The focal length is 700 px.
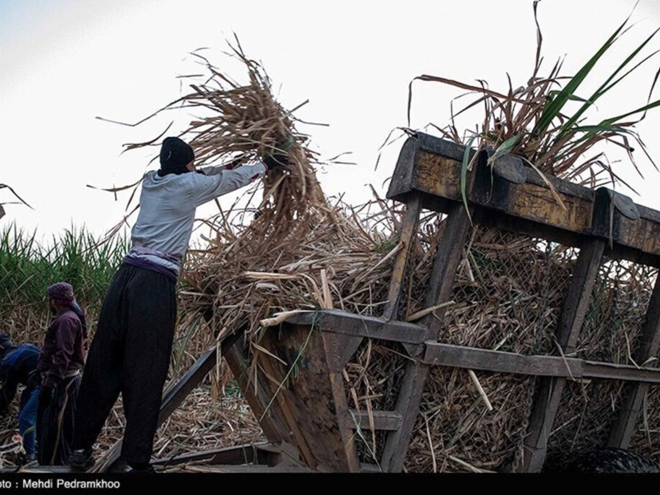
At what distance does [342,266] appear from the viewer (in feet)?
12.1

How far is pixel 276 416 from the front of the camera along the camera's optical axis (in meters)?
4.34

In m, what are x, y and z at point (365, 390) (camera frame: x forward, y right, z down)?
(3.45, 0.17, 0.70)

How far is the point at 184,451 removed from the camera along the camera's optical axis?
5.67 metres

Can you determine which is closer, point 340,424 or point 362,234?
point 340,424

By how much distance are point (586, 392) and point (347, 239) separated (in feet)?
5.63

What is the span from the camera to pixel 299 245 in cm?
410

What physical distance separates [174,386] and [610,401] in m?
2.71

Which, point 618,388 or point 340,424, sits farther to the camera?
point 618,388

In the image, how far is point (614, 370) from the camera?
4.28 m

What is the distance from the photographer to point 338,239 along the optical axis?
13.8 feet

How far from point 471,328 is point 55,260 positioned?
804cm

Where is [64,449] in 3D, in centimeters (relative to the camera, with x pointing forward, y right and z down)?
(598, -226, 172)

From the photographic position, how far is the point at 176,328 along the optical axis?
4.95 metres

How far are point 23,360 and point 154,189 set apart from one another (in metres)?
4.37

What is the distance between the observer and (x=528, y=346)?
3866 millimetres

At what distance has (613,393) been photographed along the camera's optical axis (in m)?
4.44

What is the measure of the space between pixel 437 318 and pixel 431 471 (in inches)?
32.3

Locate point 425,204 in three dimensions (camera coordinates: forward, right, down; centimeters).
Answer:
(347, 47, -21)

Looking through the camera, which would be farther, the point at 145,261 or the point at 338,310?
the point at 145,261

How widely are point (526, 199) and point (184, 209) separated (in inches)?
74.3
